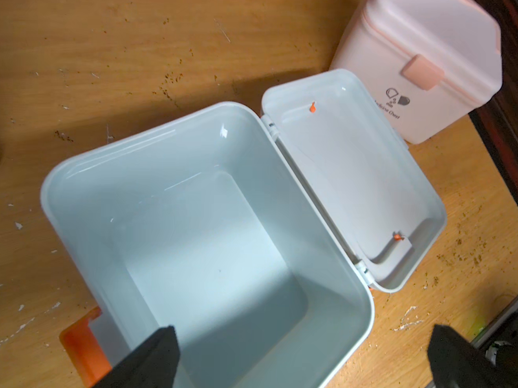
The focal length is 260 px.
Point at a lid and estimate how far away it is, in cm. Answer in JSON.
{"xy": [374, 197], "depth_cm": 29.8}
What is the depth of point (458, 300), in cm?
41.8
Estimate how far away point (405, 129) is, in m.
0.443
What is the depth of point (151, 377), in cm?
8.1
